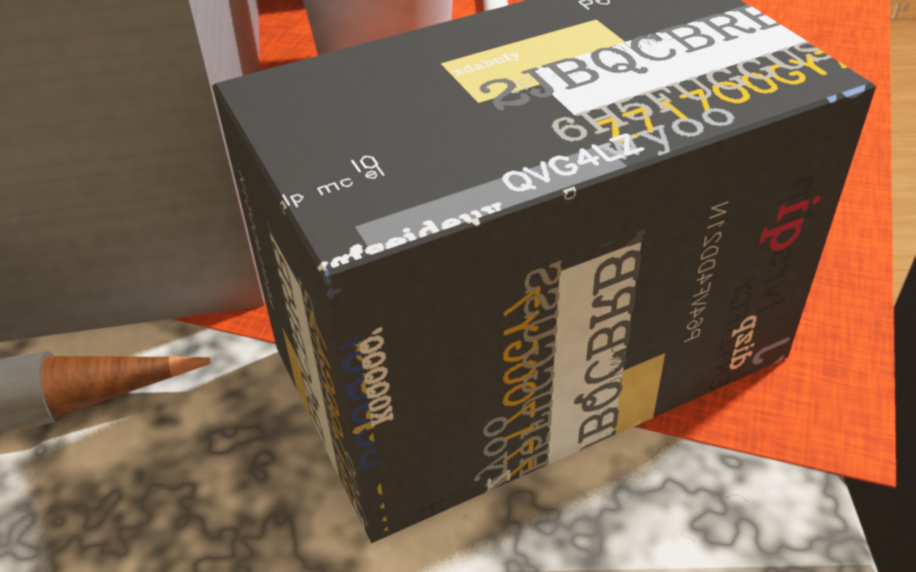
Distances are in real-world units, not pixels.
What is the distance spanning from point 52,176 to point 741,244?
0.16 meters

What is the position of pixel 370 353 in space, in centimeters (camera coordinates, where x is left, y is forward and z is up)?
(1.6, 16.8, -1.2)

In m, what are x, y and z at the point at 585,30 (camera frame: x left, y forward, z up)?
(-0.029, 0.207, 0.057)

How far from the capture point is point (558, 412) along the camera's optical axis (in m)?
0.21

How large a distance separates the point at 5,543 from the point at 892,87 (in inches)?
85.05

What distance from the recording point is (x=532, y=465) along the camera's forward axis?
0.22 m

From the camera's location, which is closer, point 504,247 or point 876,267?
point 504,247

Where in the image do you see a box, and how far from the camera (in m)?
[534, 229], 0.168 m

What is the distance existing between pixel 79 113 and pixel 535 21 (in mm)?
108

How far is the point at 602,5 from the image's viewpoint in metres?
0.21

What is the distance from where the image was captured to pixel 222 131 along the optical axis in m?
0.23

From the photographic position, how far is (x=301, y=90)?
0.630 ft

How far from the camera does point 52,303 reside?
25.3 cm

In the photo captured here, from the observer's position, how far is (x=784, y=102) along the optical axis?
18.3cm

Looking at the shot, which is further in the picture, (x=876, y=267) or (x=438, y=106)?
(x=876, y=267)

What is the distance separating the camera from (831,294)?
0.26 m

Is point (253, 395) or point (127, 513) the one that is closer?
point (127, 513)
